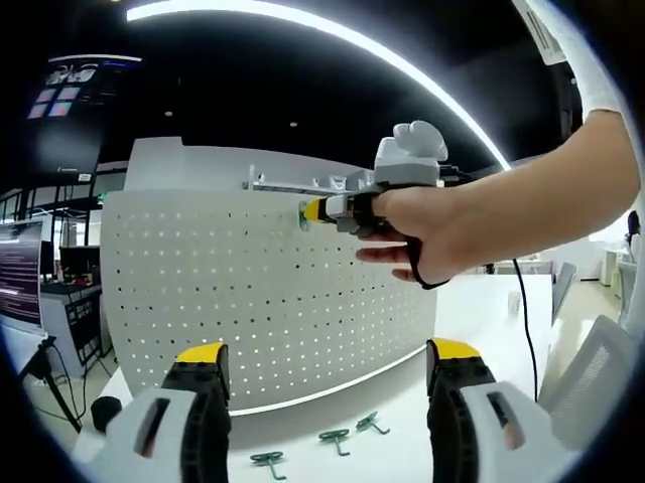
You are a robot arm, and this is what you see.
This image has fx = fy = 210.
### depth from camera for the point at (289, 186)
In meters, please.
2.422 m.

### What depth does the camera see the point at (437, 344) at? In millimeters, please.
About 94 mm.

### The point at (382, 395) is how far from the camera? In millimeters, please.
About 318 mm.

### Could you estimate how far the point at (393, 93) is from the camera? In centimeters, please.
Depth: 192.5 cm.

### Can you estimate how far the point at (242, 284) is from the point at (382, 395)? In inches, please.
roughly 12.7 in

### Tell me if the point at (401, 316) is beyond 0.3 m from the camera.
yep

